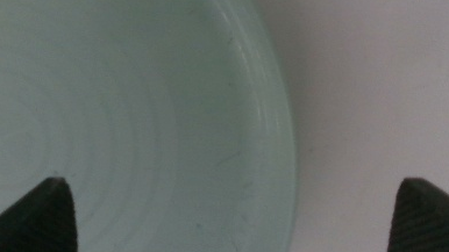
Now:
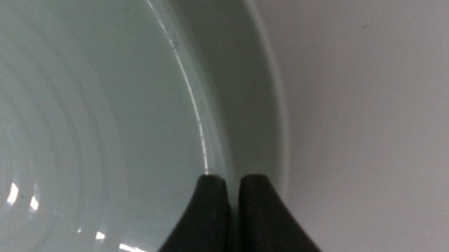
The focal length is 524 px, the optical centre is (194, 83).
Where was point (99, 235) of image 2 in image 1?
out of view
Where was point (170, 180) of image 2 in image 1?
out of view
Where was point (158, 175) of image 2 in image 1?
out of view
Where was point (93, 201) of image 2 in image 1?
out of view
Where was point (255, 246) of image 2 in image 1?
on the gripper
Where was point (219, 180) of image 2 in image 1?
on the gripper
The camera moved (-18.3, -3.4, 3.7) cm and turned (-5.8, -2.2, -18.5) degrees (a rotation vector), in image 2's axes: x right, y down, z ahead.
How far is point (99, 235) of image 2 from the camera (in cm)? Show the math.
In image 1: out of view, so can't triangulate
Depth ≈ 15.7 cm
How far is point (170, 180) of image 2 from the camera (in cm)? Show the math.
In image 1: out of view, so can't triangulate
Depth ≈ 14.7 cm
